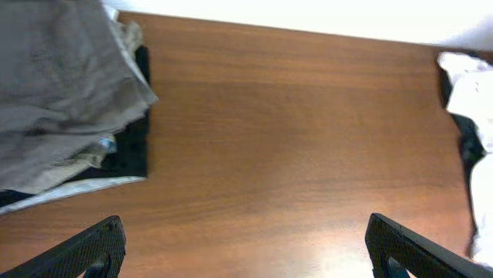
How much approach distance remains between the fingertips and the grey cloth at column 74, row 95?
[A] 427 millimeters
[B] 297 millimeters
B
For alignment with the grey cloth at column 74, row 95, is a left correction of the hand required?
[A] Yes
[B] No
A
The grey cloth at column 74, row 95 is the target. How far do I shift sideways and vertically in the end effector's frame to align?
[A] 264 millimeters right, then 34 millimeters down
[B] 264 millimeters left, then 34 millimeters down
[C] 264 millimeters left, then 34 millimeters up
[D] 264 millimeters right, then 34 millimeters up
B
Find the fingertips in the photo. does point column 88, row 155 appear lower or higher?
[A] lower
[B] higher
B
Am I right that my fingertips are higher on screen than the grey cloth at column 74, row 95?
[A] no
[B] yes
A
